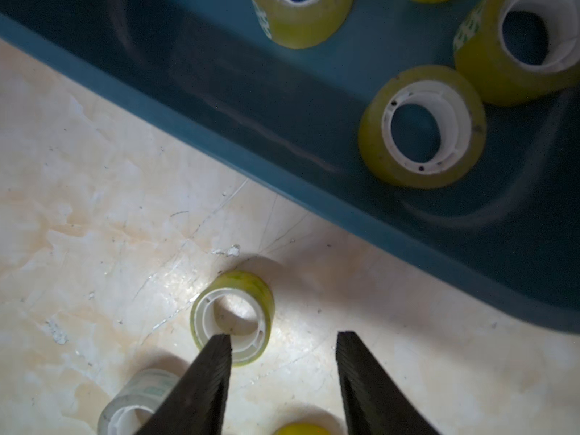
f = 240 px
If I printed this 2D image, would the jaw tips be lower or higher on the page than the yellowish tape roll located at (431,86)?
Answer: lower
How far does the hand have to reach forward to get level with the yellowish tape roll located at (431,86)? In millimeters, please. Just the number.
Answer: 54
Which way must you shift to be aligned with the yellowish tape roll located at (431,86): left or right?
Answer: right
